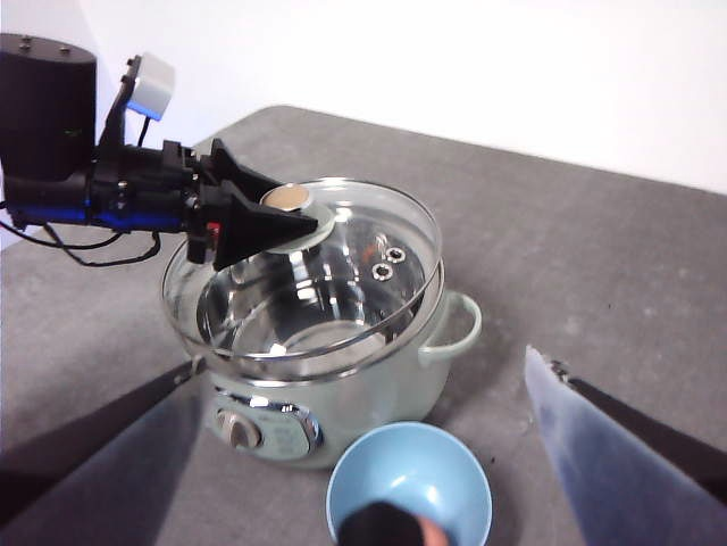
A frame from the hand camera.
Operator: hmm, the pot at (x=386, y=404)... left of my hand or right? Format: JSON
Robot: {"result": "right"}
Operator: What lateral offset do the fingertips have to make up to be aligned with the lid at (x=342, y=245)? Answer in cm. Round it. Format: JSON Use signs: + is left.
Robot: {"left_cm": 3}
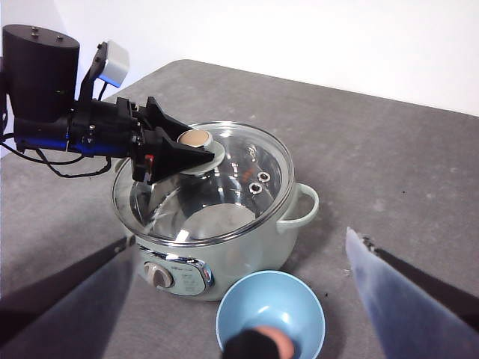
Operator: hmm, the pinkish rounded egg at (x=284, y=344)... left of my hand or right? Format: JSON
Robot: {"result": "right"}
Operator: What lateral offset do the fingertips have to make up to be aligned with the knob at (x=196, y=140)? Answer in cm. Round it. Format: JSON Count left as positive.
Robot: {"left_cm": 6}
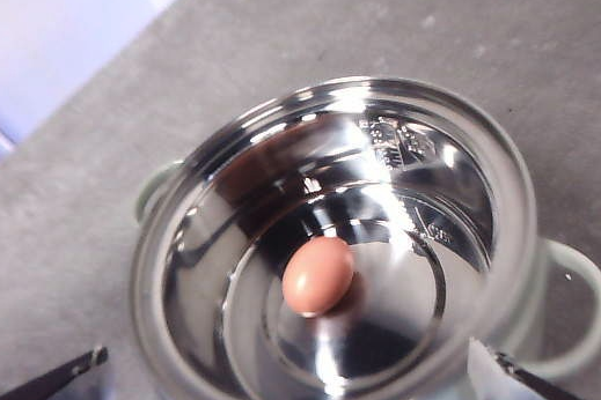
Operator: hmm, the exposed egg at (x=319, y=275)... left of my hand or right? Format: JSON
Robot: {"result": "right"}
